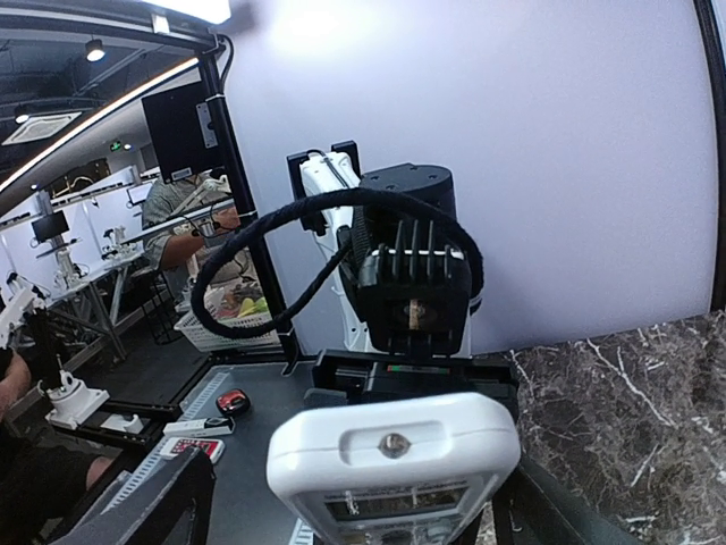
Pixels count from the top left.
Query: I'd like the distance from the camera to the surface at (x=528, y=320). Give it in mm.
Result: It's roughly 721 millimeters from the lens.
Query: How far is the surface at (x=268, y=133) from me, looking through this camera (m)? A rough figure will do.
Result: About 0.72 meters from the camera.
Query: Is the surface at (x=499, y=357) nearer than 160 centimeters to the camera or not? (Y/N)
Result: Y
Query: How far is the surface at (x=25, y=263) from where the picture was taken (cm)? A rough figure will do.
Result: I'd estimate 248 centimeters.
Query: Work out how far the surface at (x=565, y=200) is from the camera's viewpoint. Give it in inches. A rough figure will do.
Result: Roughly 25 inches.
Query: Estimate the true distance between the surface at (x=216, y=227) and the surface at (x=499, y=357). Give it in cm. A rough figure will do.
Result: Around 75 centimeters, point to point.
